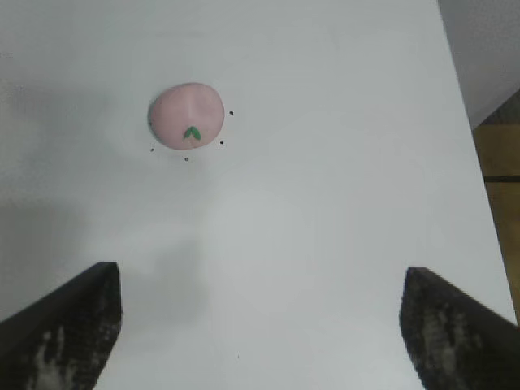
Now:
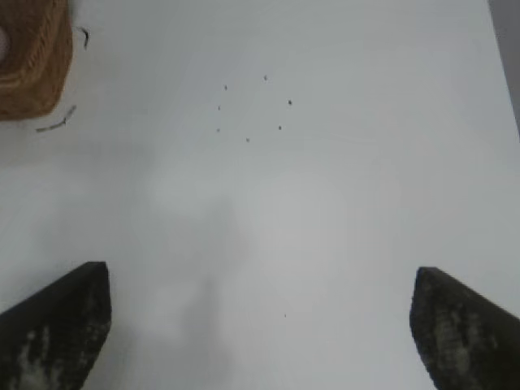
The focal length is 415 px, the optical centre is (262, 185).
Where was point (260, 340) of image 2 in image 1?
out of view
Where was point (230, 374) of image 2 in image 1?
out of view
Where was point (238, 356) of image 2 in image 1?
out of view
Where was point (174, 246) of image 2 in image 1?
hidden
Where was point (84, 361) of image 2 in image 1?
on the gripper
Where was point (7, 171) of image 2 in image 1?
out of view
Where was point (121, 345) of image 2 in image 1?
out of view
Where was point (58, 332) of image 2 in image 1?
on the gripper
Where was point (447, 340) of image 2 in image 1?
on the gripper
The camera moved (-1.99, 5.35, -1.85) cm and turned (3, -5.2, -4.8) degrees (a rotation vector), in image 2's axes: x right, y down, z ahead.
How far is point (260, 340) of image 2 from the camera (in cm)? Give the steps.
Match in image 1: out of view, so can't triangulate
Estimated depth ≈ 31.0 cm
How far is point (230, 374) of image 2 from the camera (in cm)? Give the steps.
Match in image 1: out of view, so can't triangulate
Estimated depth ≈ 30.1 cm
